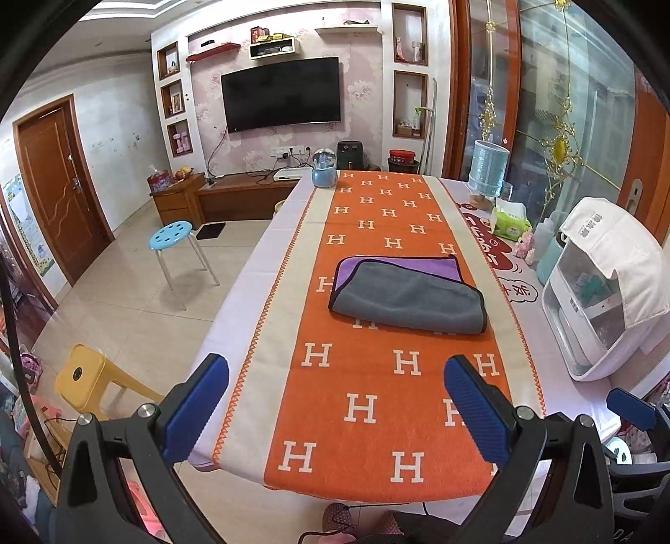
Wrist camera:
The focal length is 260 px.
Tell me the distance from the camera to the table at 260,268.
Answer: 595 millimeters
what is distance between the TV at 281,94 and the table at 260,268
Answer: 2065 millimeters
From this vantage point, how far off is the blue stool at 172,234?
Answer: 1335 millimeters
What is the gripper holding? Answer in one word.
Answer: Nothing
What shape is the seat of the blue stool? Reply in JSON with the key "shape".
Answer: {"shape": "round"}
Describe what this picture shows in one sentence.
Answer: Grippers reach over a table with an orange and cream cover patterned with white H letters and folded grey and purple cloths on it, in a living room with a wall-mounted TV.
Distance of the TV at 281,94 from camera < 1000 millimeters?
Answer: No
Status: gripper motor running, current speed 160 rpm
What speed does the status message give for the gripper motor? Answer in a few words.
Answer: 160 rpm
